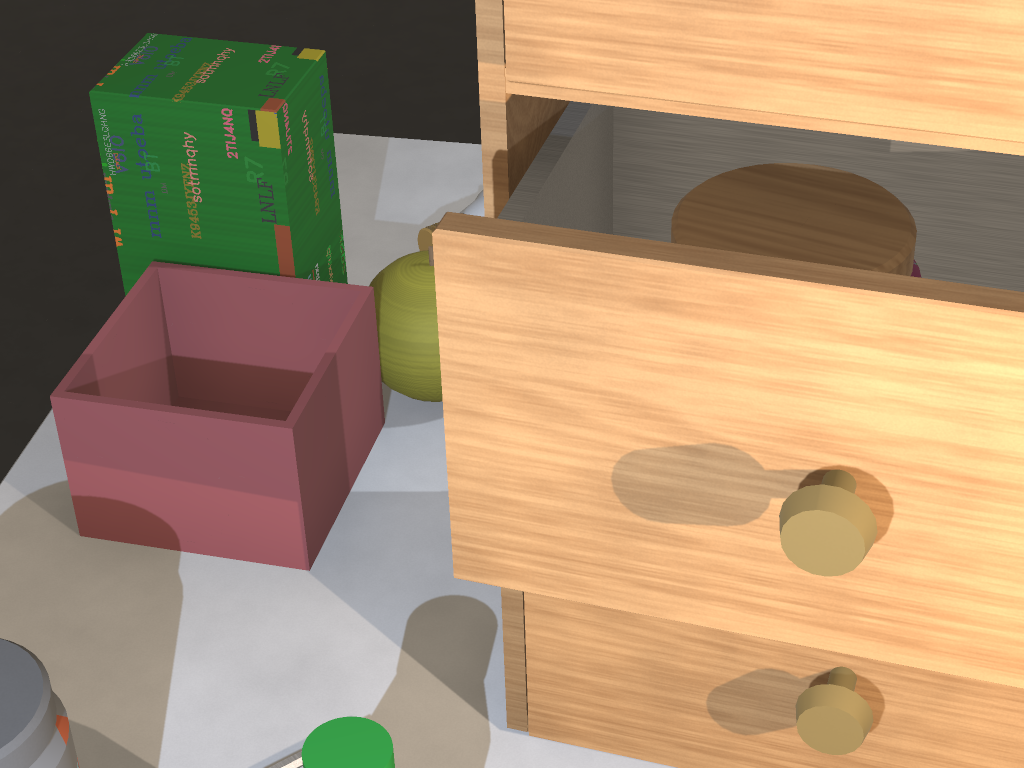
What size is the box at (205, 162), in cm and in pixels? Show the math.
Actual size ~ 11.4 cm
Endpoints: (103, 172), (334, 150)
Size in the image = sqrt((334 - 103)**2 + (172 - 150)**2) = 232 px
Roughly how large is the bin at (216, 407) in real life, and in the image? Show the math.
Actual size ~ 14.1 cm
Endpoints: (200, 553), (233, 271)
Size in the image = sqrt((233 - 200)**2 + (553 - 271)**2) = 284 px
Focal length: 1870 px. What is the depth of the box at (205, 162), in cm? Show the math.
Distance = focal length * actual size / size in the image = 1870 * 11.4 / 232 = 91.9 cm
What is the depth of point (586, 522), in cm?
58.5
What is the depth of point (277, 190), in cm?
88.8
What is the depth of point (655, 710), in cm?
72.6
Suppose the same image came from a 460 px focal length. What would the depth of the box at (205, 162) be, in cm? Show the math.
Distance = focal length * actual size / size in the image = 460 * 11.4 / 232 = 22.6 cm
